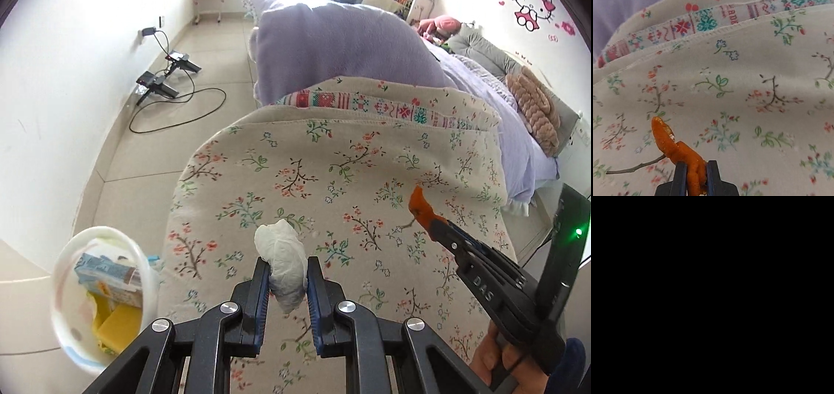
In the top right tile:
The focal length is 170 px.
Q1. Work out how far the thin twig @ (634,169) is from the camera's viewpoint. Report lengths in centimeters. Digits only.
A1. 22.2

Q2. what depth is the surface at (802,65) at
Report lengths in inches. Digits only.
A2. 8.2

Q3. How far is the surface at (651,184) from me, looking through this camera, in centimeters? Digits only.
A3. 20.1

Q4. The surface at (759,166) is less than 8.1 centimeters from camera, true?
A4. Nope

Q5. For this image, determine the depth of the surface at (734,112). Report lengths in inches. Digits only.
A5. 9.2

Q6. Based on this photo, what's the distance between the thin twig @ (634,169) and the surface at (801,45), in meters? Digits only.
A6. 0.266

